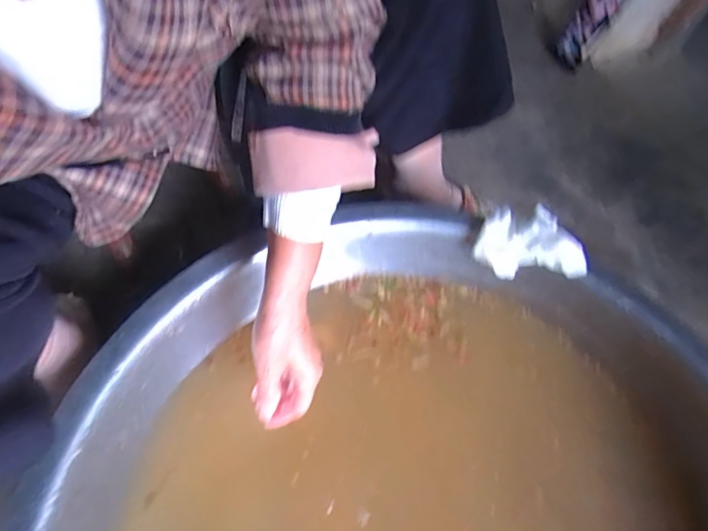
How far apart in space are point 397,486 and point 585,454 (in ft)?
0.661

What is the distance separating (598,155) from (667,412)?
1.746ft

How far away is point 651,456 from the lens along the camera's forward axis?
487 millimetres

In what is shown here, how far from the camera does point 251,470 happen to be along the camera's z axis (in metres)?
0.451

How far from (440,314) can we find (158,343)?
1.043 feet

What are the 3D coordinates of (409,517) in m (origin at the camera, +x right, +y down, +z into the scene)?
(0.052, 0.243, 0.433)

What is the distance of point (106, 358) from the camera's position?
400 mm

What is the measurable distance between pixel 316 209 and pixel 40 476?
1.008ft

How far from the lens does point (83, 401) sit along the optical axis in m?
0.378

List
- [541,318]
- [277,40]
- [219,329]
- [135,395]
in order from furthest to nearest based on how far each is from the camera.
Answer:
[541,318] → [219,329] → [135,395] → [277,40]

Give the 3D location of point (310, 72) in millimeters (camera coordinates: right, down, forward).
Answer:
(-32, -138, 320)

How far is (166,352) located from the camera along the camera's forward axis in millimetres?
444

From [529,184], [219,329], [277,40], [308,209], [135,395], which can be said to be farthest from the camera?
[529,184]

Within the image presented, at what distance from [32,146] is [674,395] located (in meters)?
0.575

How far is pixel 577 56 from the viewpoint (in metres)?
0.952

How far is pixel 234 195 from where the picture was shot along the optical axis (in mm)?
694

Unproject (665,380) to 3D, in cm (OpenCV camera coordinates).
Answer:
(32.0, 11.9, 47.7)

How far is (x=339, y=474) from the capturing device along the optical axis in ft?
1.486

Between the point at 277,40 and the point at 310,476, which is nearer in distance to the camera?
the point at 277,40

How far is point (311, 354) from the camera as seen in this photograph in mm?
405

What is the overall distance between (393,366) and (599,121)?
69.9 centimetres

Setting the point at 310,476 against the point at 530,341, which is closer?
the point at 310,476

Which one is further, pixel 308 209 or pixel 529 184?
pixel 529 184
